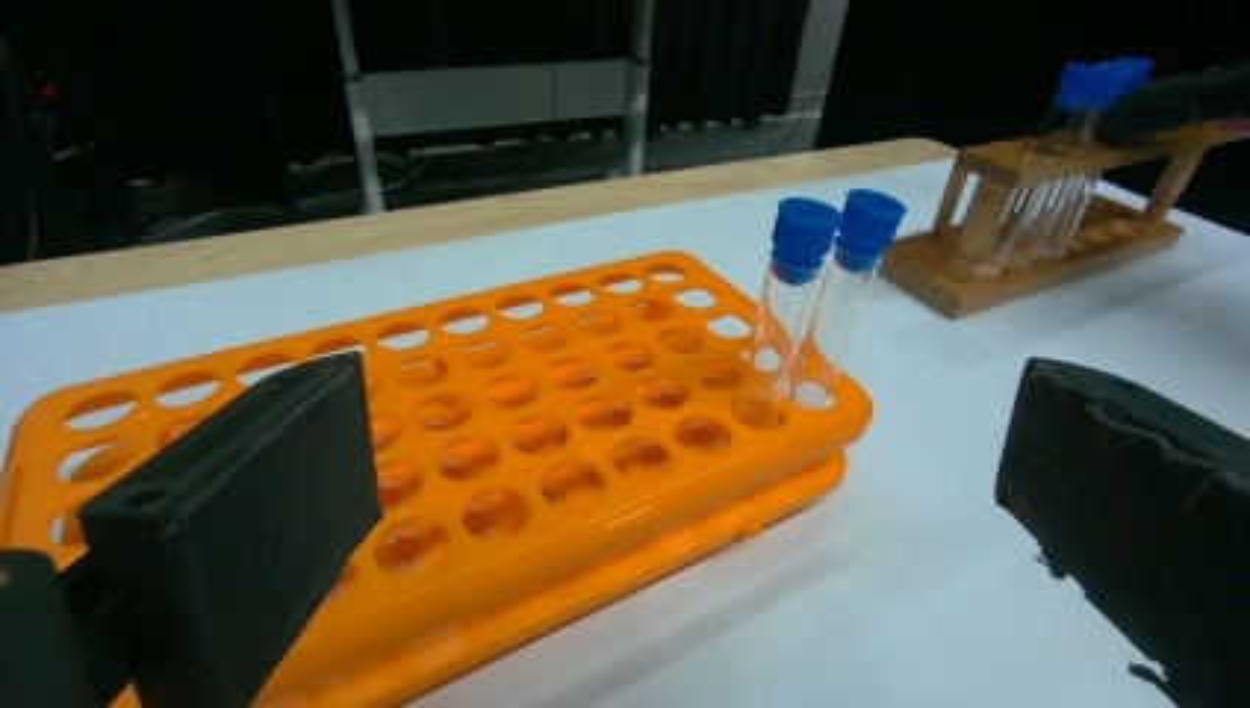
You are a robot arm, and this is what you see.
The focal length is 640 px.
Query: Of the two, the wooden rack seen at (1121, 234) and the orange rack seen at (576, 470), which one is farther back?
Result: wooden rack
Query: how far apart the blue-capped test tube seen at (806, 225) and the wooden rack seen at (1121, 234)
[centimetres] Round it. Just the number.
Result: 40
